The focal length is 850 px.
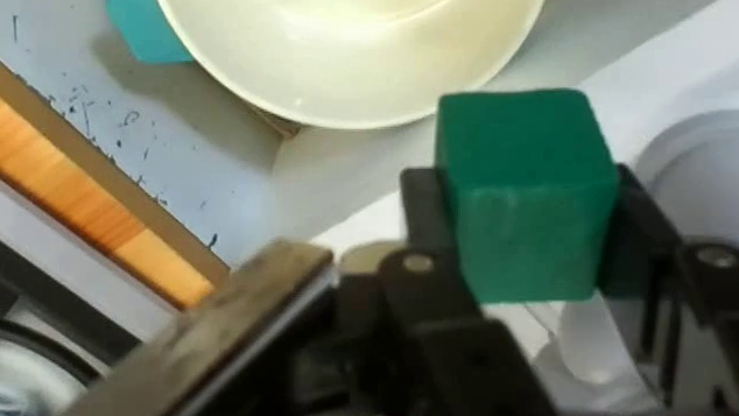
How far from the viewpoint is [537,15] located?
10.15 inches

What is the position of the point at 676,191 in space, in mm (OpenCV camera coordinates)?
(83, -5, 230)

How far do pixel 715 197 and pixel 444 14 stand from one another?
4.94 inches

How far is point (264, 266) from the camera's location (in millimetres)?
125

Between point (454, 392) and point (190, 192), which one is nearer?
point (454, 392)

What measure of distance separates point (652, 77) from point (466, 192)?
0.11 m

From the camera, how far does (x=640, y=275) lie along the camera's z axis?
0.14m

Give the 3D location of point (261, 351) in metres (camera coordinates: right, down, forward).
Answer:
(-0.013, 0.017, 0.107)

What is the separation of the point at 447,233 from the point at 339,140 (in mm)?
195

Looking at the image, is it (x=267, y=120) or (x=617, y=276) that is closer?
(x=617, y=276)

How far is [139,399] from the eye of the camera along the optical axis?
0.323 ft

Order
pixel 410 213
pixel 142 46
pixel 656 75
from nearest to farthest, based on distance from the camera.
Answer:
pixel 410 213 → pixel 656 75 → pixel 142 46

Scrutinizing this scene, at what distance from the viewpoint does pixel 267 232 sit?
31.9 cm

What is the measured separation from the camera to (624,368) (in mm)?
219

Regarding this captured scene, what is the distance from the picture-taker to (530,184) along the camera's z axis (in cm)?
14.9

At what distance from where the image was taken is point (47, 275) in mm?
288

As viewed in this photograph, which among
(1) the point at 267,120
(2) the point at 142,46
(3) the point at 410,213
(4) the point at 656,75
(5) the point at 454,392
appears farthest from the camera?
(1) the point at 267,120

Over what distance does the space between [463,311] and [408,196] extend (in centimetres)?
4.7

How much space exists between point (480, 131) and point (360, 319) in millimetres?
53

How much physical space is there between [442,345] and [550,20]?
0.19m

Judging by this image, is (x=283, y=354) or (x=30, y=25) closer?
(x=283, y=354)

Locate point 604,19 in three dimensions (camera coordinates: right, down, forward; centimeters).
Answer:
(7.0, -5.6, 25.0)

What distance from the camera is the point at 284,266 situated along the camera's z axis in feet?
0.41
